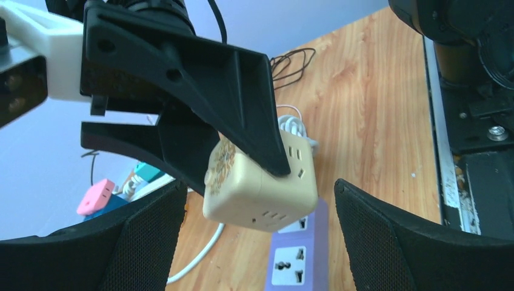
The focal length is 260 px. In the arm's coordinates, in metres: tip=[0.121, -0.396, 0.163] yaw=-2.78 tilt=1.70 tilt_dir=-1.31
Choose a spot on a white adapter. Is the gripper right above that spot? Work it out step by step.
White adapter: pixel (256, 200)
Going straight down, the gripper lands at: (260, 180)
Gap right in the image ~ -0.005 m
Gap up in the image ~ -0.010 m
Image right, in the arm's axes = (cos(yaw), sin(yaw)) = (cos(-2.78), sin(-2.78)) = (-0.935, -0.354)
Image up, in the arm's axes = (-sin(yaw), cos(yaw)) = (0.354, -0.935)
Move = gap right * image right + gap up * image up = -0.005 * (-0.935, -0.354) + (-0.010) * (0.354, -0.935) = (0.001, 0.011) m
Goal = tip + move = (0.121, -0.396) + (0.001, 0.011) = (0.122, -0.385) m
Distance to move = sqrt(0.001**2 + 0.011**2) = 0.011 m
Lined up (within 0.02 m)? 0.011 < 0.02, so yes
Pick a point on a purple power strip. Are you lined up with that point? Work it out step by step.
Purple power strip: pixel (311, 237)
Going straight down, the gripper lands at: (260, 180)
Gap right in the image ~ -0.026 m (measured parallel to the ground, though from here the point appears right of the landing spot)
Gap up in the image ~ 0.029 m (measured parallel to the ground, though from here the point appears below the landing spot)
Image right, in the arm's axes = (cos(yaw), sin(yaw)) = (cos(-2.78), sin(-2.78)) = (-0.935, -0.354)
Image up, in the arm's axes = (-sin(yaw), cos(yaw)) = (0.354, -0.935)
Move = gap right * image right + gap up * image up = -0.026 * (-0.935, -0.354) + 0.029 * (0.354, -0.935) = (0.035, -0.018) m
Goal = tip + move = (0.121, -0.396) + (0.035, -0.018) = (0.156, -0.414) m
Distance to move = sqrt(0.035**2 + (-0.018)**2) = 0.039 m
Lined up (within 0.02 m)? 0.039 >= 0.02, so no
